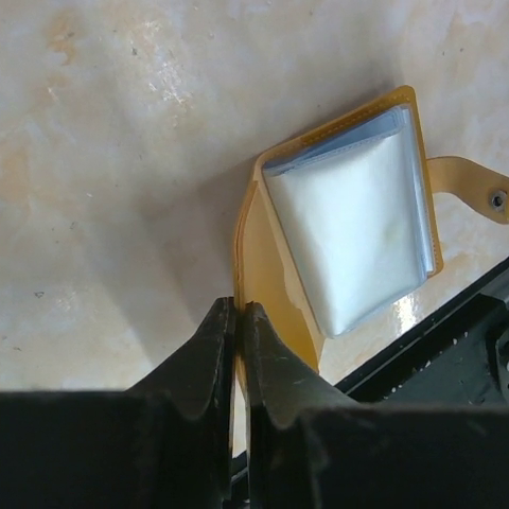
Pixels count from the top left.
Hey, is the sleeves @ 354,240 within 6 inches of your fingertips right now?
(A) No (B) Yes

(B) Yes

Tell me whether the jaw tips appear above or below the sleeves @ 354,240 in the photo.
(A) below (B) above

(A) below

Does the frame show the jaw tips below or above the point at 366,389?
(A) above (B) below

(A) above

